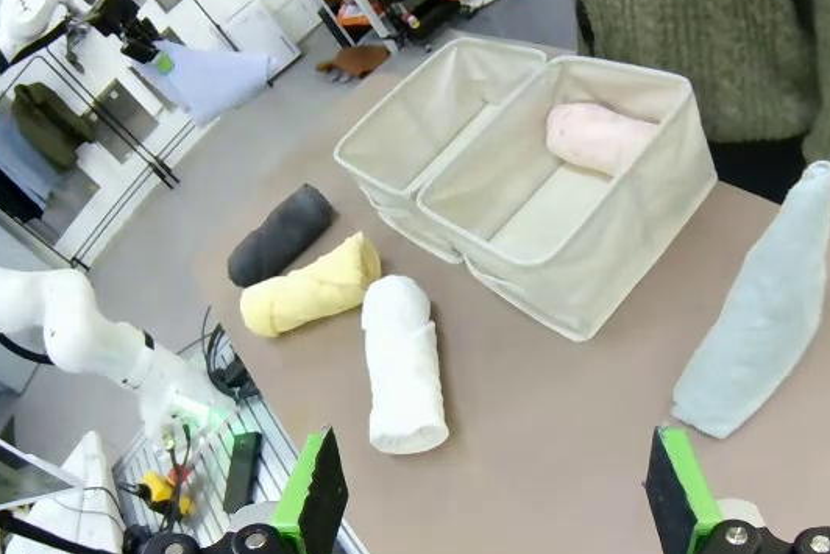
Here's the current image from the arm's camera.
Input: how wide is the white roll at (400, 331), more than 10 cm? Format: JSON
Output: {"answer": false}
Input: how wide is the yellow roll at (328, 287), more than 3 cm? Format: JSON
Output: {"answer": true}
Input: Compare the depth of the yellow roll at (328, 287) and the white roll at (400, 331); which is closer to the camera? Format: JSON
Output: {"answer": "white roll"}
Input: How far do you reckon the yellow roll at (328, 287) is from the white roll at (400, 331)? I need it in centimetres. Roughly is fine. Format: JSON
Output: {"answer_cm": 17}
